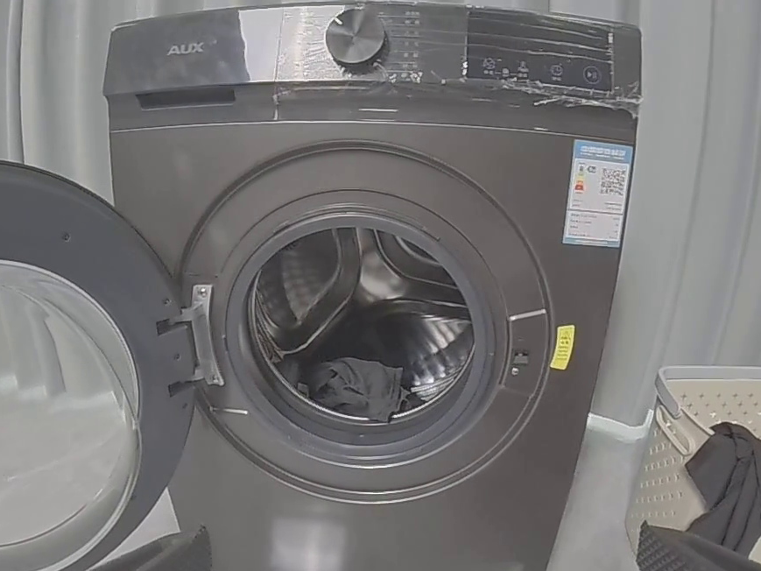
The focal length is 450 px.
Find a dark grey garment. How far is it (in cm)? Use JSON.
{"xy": [359, 388], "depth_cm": 72.7}
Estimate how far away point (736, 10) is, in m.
0.826
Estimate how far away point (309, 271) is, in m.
0.808
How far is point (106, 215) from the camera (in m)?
0.396
